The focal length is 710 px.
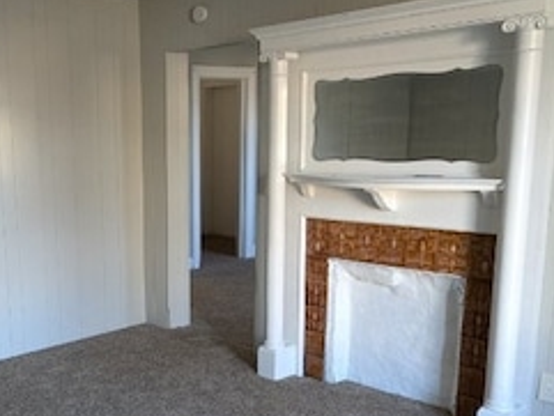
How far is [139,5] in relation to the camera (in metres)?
4.89

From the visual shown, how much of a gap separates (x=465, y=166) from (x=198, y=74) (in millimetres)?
3548

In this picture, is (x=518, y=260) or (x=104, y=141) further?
(x=104, y=141)

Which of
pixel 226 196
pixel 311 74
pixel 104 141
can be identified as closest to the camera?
pixel 311 74

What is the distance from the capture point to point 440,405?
3.75m

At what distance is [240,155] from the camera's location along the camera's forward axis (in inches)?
310

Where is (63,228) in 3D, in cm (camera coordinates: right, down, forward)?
(-141, 13, 455)

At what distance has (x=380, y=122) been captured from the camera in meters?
3.88

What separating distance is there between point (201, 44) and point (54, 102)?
39.2 inches

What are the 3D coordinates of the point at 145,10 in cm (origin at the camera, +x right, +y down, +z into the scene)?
(-90, -133, 487)

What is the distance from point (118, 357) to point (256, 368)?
0.87m

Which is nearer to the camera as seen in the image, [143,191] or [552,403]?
[552,403]

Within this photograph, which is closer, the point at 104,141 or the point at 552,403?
the point at 552,403

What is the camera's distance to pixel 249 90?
7.57 metres

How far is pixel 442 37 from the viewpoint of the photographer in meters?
3.53

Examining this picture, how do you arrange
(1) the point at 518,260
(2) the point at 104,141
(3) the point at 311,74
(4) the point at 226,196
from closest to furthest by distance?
(1) the point at 518,260, (3) the point at 311,74, (2) the point at 104,141, (4) the point at 226,196

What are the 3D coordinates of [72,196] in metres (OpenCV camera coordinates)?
(-1.35, -0.09, 4.58)

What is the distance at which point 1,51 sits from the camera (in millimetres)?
4091

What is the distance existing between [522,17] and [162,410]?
2322mm

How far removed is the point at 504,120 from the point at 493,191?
305 millimetres

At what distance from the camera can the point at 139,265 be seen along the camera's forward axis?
5077 millimetres

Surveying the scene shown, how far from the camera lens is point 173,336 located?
15.9ft

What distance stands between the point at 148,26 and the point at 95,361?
227 cm
